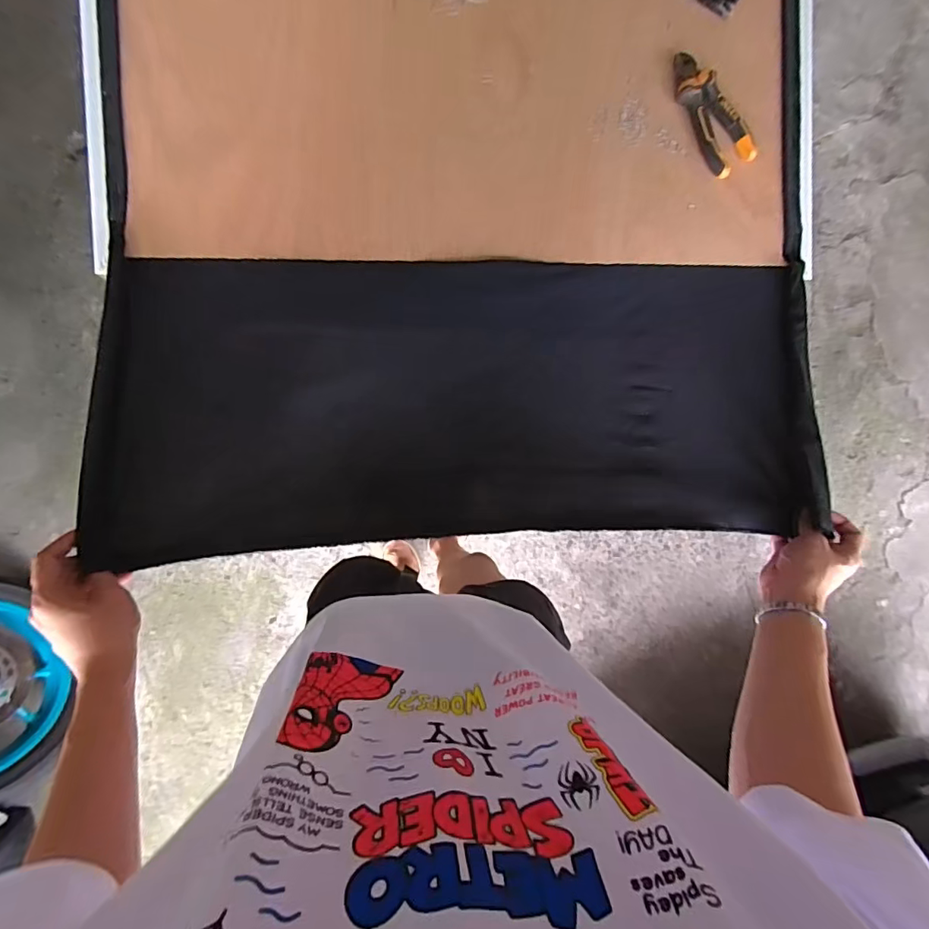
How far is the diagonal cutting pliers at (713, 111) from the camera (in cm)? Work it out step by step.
Edges: (672, 57), (729, 172)
Physical span across the line of sight ≈ 15.8 cm
Span in pixels = √((729 - 672)² + (172 - 57)²) = 128 px
Focal length ≈ 490 px
Depth = focal length × physical span / span in pixels = 490 × 15.8 / 128 = 60.5 cm
